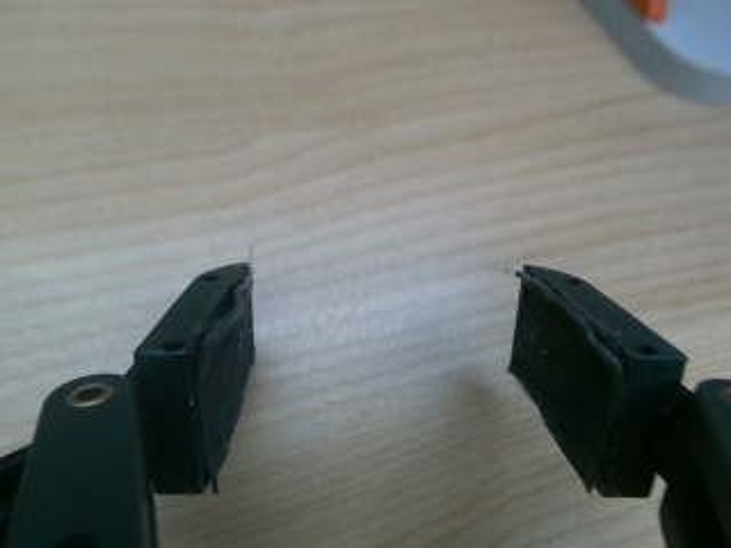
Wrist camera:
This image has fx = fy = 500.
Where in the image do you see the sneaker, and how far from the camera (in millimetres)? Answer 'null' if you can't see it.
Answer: null
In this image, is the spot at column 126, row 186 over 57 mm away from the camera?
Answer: yes
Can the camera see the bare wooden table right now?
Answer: yes
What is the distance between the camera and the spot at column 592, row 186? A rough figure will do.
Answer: 150 mm
